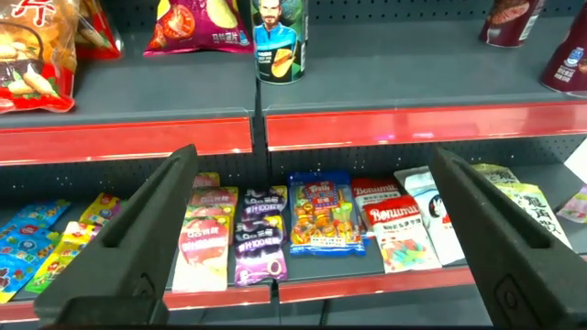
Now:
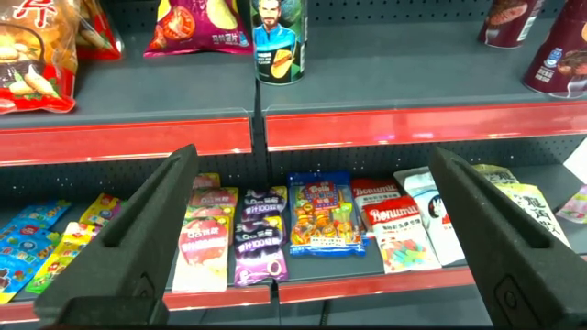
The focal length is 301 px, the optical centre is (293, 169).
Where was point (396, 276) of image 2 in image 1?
[396, 275]
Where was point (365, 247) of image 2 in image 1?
[365, 247]
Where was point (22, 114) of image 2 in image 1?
[21, 113]
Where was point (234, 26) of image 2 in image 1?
[234, 24]
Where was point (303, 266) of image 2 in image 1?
[303, 265]
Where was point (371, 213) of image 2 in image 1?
[371, 212]
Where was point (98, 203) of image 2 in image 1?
[98, 203]
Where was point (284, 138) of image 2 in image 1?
[285, 138]
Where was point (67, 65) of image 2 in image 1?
[66, 64]
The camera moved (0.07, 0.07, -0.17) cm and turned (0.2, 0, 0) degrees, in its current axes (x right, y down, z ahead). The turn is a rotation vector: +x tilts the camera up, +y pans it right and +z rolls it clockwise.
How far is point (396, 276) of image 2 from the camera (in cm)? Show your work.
Same point in image 1: (396, 275)
Lens distortion: small
Corrected for the turn = (396, 275) rotated by (-0.2, 0, 0) degrees = (396, 276)
Shift in x = 396 - 396 = 0 px, too small to triangulate
Depth by eye: about 64.1 cm
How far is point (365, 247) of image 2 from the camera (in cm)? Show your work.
Same point in image 1: (365, 247)
Lens distortion: small
Corrected for the turn = (365, 247) rotated by (-0.2, 0, 0) degrees = (365, 248)
Shift in y = 248 - 247 = 1 px, too small to triangulate
Depth by eye: about 67.3 cm
